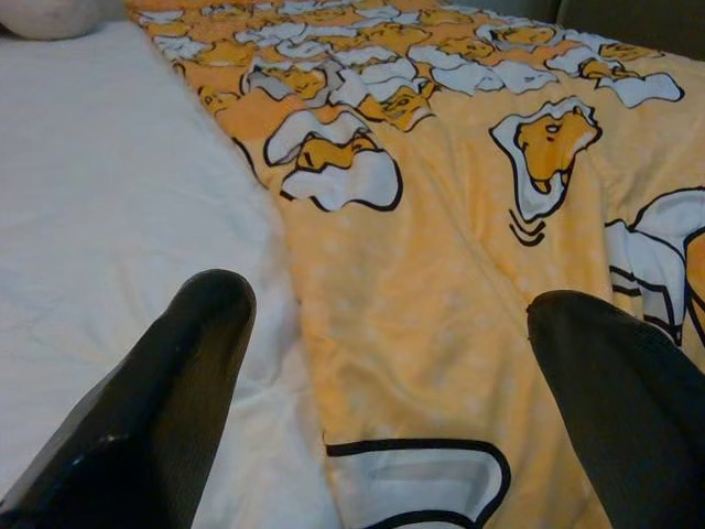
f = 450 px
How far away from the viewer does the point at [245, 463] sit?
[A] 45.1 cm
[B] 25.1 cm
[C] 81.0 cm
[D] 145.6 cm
B
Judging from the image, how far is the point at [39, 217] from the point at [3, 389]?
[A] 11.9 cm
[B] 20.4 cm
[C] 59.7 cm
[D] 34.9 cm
B
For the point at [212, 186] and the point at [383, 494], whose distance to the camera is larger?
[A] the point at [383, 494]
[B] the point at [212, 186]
B
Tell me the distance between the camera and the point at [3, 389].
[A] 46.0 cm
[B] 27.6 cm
B
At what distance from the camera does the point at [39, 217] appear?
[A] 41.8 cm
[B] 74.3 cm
A
